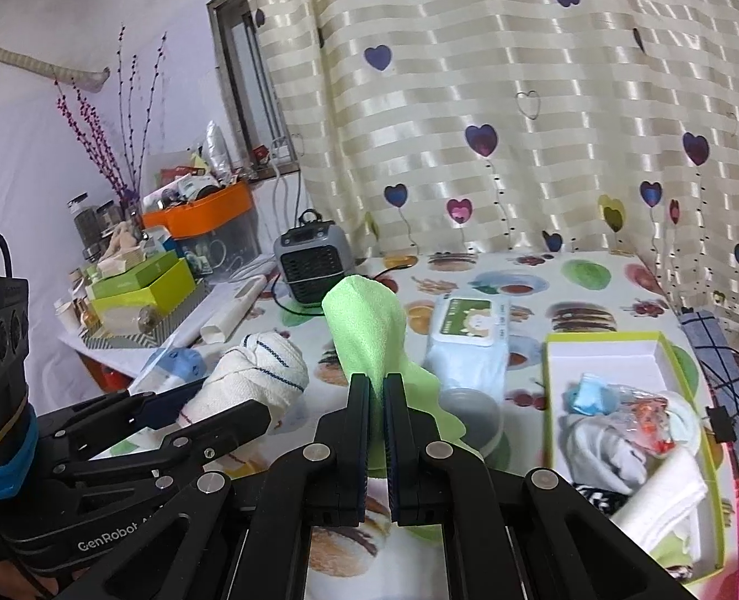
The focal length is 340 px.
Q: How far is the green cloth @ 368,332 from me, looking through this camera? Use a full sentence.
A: The green cloth @ 368,332 appears at a camera distance of 0.129 meters.
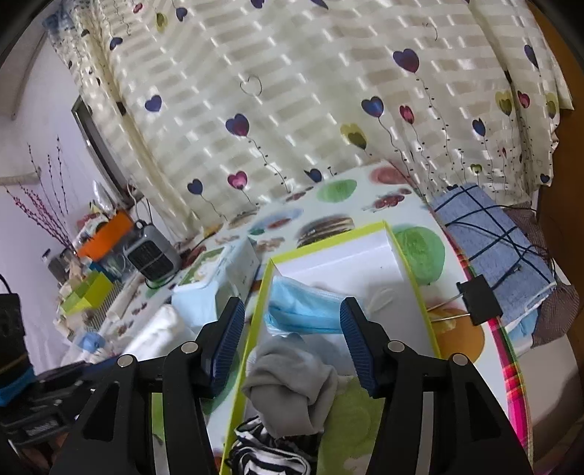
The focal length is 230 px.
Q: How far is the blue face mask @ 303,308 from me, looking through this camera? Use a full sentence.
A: The blue face mask @ 303,308 appears at a camera distance of 0.184 meters.
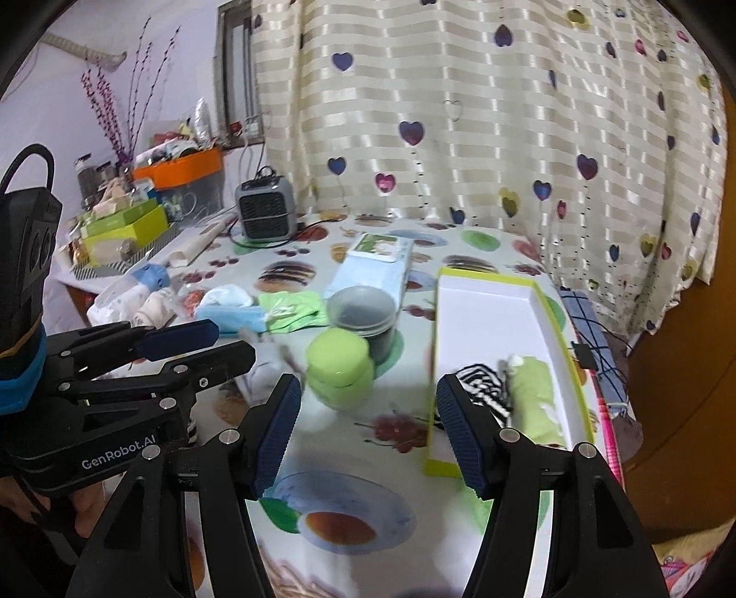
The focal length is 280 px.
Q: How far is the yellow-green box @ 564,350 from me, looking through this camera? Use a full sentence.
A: The yellow-green box @ 564,350 appears at a camera distance of 0.256 meters.
